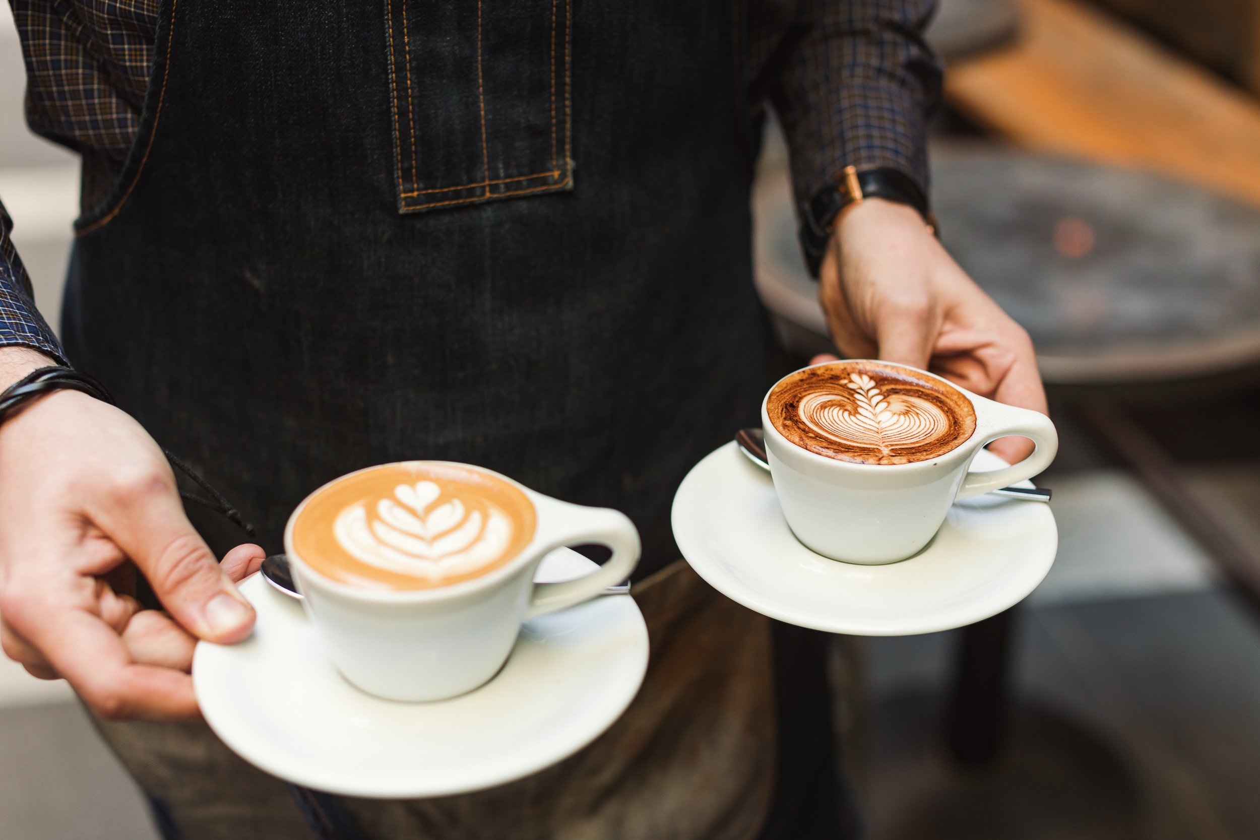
Query: Checking: how far is the wristwatch from my camera right now?
Result: Roughly 730 mm.
Query: How far from the camera would you say the white saucer near [420, 738] is?
Result: The white saucer near [420, 738] sits about 513 mm away.
Query: Would you say pixel [718, 176] or the metal spoon near [288, 584] is farther from the camera?
Result: Probably pixel [718, 176].
Query: Tell me the distance from the viewpoint to the white ceramic cup near [459, 611].
Result: I'd estimate 504 mm.
Query: What distance is pixel [265, 13] from the camera at?
Result: Roughly 614 mm from the viewpoint.
Query: Does the camera see pixel [596, 681] at a greater distance than pixel [387, 347]? (yes/no)
Result: no
